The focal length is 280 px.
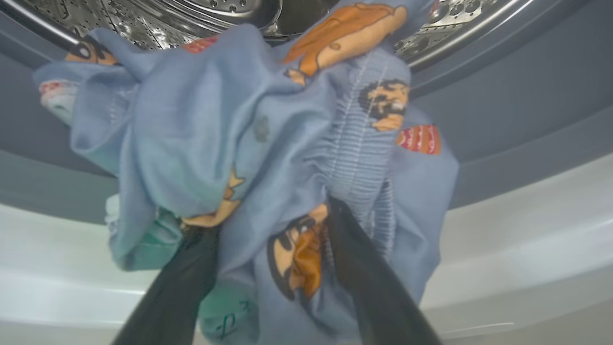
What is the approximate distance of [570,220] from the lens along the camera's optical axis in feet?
0.416

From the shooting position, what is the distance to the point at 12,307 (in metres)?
0.114

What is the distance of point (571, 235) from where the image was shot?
13.1cm

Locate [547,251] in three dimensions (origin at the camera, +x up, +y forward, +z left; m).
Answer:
(-0.037, 0.136, -0.111)

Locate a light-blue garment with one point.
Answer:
[261, 146]

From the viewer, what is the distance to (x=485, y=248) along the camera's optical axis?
0.461 ft

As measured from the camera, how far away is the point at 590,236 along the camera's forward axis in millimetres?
129

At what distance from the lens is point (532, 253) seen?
0.454 ft

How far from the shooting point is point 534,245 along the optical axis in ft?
0.447

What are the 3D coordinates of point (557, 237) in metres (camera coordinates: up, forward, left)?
(-0.029, 0.133, -0.113)

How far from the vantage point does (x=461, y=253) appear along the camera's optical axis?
0.145 m
